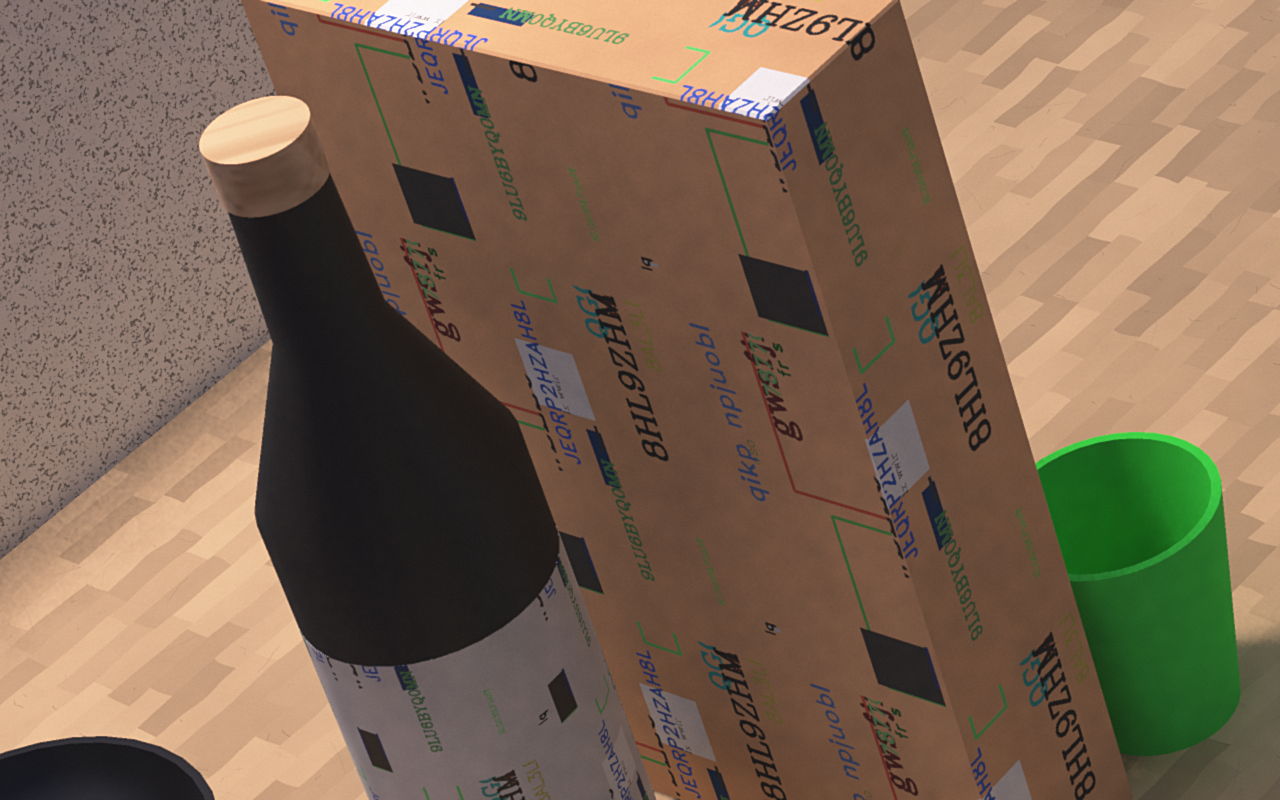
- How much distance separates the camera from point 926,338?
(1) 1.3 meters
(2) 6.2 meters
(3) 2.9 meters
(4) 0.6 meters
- 1
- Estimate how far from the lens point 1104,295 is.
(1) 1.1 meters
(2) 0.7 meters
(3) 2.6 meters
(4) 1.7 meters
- 4
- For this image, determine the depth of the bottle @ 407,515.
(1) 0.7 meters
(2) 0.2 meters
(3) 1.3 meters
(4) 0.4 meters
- 3
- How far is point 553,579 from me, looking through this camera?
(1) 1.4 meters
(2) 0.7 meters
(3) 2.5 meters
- 1
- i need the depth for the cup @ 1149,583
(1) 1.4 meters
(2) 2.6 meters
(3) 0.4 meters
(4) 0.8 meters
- 1
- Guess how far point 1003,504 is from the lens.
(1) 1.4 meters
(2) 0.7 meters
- 1
